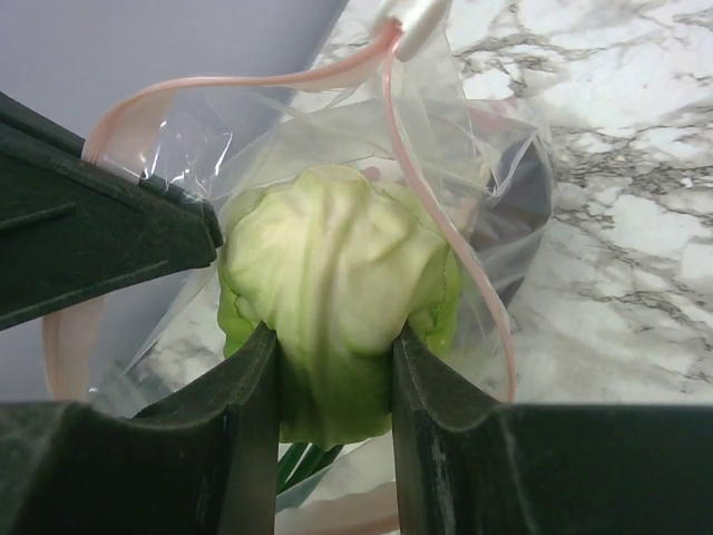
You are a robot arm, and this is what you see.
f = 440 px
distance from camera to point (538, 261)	35.1 centimetres
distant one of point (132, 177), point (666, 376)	Point (666, 376)
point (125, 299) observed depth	58.1 centimetres
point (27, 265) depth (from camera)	10.8 centimetres
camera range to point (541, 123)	38.2 centimetres
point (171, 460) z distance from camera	5.0 centimetres
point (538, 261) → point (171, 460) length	34.5 centimetres
